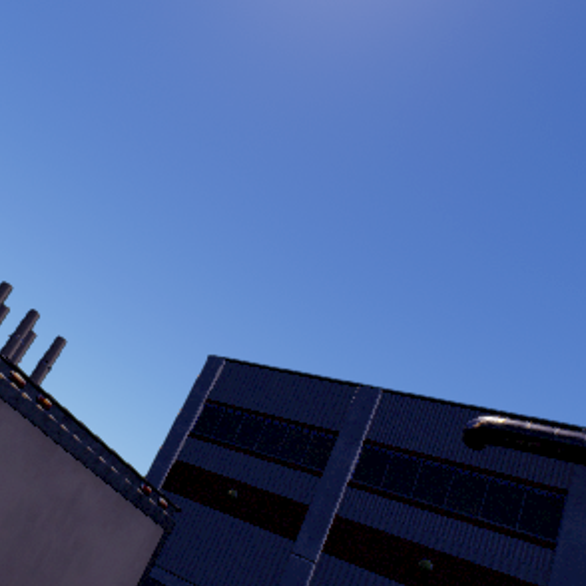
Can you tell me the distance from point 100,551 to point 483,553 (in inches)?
807

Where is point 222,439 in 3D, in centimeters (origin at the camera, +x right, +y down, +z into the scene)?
(-343, 673, 2903)

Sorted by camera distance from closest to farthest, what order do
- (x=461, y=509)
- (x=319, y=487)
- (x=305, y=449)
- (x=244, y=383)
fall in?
1. (x=461, y=509)
2. (x=319, y=487)
3. (x=305, y=449)
4. (x=244, y=383)

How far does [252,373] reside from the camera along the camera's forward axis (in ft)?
101

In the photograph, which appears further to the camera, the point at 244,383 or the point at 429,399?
the point at 244,383

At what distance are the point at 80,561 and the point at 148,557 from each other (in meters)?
0.80

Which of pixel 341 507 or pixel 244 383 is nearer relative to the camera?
pixel 341 507

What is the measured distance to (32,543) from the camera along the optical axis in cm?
420

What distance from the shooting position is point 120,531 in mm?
4966

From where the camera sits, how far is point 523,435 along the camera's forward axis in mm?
23485

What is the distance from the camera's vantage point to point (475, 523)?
23420mm

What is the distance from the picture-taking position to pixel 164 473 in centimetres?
2846

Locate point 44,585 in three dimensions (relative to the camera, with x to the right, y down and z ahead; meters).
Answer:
(-1.80, 2.12, 4.32)

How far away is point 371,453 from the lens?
86.4 feet

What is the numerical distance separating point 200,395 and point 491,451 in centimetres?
1279

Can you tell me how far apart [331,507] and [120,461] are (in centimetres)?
2139

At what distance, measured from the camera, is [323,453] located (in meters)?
27.0

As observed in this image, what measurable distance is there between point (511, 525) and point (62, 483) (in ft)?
70.8

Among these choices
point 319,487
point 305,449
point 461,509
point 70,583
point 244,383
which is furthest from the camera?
point 244,383

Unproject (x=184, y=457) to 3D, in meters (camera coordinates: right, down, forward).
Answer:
(-5.16, 7.62, 28.92)

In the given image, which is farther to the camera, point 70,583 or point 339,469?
point 339,469

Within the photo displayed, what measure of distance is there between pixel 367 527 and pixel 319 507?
188 centimetres

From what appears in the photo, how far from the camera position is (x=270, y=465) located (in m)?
27.3
